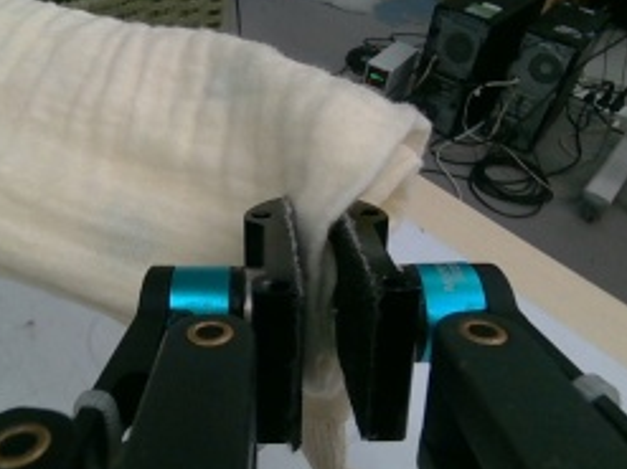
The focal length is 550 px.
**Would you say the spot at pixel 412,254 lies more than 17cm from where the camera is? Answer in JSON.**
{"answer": true}

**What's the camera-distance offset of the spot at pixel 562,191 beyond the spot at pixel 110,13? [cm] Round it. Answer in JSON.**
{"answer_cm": 126}

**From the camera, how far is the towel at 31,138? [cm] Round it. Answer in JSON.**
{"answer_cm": 13}

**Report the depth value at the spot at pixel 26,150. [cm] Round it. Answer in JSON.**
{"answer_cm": 13}

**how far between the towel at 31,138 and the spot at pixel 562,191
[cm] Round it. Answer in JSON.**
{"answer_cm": 164}

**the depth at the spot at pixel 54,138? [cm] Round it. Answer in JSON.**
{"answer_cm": 13}

